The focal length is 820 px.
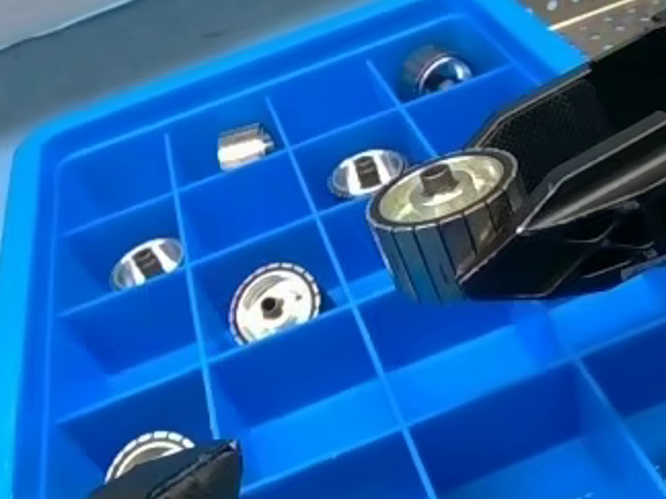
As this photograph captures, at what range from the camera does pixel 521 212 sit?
0.162m

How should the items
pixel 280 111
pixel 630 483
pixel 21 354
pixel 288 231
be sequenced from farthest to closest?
pixel 280 111
pixel 288 231
pixel 21 354
pixel 630 483

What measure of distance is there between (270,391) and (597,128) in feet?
0.440

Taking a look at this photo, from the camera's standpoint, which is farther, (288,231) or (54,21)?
(54,21)

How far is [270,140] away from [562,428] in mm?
204

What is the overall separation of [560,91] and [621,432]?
8.9 centimetres

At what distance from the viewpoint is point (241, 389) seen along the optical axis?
26.5 cm

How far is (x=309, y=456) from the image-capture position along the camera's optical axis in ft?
0.849

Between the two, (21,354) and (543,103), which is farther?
(21,354)

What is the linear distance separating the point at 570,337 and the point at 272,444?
10.7 cm

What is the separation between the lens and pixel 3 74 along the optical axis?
0.603 m

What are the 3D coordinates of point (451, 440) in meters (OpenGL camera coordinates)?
(0.033, -0.054, -0.221)

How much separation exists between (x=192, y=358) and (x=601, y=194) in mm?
197

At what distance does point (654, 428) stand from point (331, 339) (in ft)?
0.344

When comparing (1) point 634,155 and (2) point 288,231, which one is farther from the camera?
(2) point 288,231

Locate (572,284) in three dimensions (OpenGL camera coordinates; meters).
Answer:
(0.049, -0.007, -0.160)

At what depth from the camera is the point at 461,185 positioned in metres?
0.178

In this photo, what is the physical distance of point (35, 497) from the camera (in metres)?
0.221

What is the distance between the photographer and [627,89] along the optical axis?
0.204m

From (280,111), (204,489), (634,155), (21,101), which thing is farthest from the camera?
(21,101)

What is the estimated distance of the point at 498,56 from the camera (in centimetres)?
35.3

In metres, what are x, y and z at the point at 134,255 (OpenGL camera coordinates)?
(-0.078, -0.003, -0.330)

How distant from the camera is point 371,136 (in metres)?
0.346
